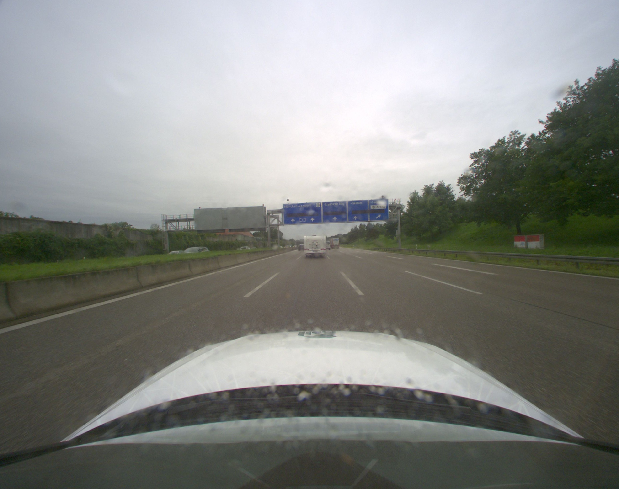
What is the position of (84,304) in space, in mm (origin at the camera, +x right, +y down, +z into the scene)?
(-6141, 1625, 6210)

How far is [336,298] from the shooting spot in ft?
21.1

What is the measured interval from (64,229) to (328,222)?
39.2m

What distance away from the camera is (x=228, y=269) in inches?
582

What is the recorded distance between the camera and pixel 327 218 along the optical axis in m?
41.0

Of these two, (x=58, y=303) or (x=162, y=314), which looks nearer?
(x=162, y=314)

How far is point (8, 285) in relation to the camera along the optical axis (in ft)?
16.5

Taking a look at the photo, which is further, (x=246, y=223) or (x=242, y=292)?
(x=246, y=223)

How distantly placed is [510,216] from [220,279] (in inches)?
1234

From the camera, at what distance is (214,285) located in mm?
9007

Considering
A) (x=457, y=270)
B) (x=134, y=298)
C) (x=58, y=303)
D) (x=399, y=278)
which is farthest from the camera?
(x=457, y=270)

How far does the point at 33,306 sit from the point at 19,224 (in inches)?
1470

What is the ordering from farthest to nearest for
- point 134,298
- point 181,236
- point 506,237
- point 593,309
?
point 181,236 → point 506,237 → point 134,298 → point 593,309

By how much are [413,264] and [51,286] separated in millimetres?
17264

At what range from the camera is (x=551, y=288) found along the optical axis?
7.35m

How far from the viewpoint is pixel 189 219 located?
5393 centimetres

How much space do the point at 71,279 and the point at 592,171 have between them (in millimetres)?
28692

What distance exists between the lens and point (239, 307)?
5648 mm

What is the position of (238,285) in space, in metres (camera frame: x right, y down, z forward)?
(-2.87, 1.60, 8.80)

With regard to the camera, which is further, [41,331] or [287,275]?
[287,275]

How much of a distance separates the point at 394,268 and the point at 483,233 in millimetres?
32534

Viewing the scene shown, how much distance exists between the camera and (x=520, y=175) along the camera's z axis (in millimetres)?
25355

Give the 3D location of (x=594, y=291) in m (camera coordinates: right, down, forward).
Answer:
(8.45, 1.43, 6.98)
